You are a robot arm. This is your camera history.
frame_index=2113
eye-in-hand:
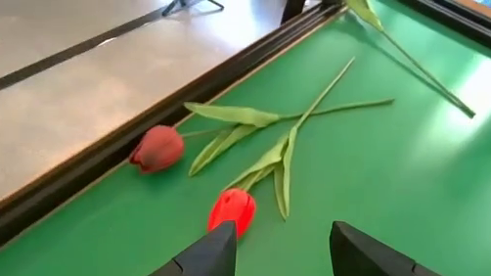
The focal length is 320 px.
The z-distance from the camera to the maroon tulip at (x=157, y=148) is 10 inches.
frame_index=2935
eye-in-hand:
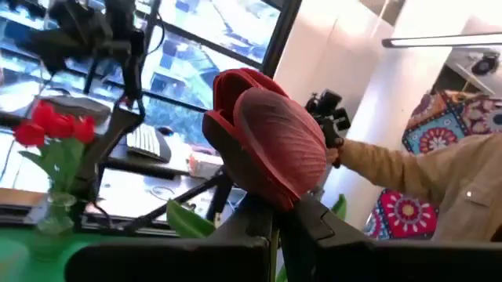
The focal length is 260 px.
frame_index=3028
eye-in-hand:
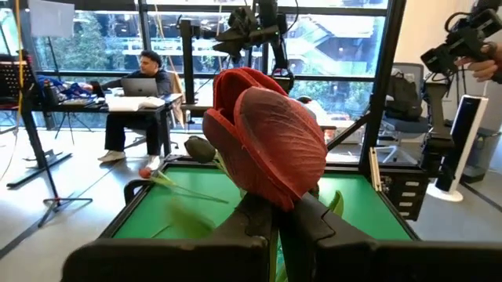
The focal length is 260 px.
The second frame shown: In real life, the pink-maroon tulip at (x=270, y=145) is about 2 inches long.
